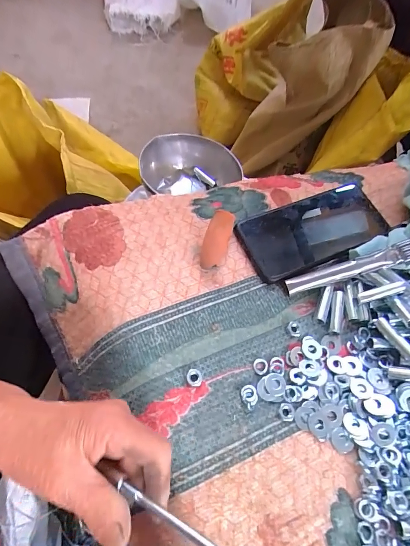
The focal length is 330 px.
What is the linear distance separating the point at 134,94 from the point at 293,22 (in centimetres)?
55.4

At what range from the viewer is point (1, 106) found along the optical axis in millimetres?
536

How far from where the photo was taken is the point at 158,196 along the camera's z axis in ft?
1.325

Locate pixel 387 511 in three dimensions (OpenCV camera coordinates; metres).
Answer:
(0.134, 0.176, 0.246)

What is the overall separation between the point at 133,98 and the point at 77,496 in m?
1.228

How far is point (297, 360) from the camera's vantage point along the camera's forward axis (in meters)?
0.301

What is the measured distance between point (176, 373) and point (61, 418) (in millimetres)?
95

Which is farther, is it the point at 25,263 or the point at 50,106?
the point at 50,106

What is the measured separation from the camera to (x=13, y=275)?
1.162ft

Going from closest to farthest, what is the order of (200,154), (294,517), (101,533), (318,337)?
(101,533) → (294,517) → (318,337) → (200,154)

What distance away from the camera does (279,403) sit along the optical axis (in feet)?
0.923

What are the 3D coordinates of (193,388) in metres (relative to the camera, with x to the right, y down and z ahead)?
(-0.010, 0.097, 0.280)

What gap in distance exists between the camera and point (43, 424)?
0.715ft

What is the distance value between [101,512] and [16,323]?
0.256 metres

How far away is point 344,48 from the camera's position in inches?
25.51

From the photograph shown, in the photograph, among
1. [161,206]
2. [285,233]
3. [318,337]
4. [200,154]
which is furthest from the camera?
[200,154]

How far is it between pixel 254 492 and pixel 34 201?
66.0cm

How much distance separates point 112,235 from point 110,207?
0.052 meters

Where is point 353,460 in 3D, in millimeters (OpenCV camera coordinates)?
(119, 150, 266)

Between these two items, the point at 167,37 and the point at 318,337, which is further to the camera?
the point at 167,37

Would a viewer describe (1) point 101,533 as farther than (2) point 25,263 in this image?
No

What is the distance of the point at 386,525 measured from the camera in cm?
24.5

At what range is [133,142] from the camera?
3.864 ft
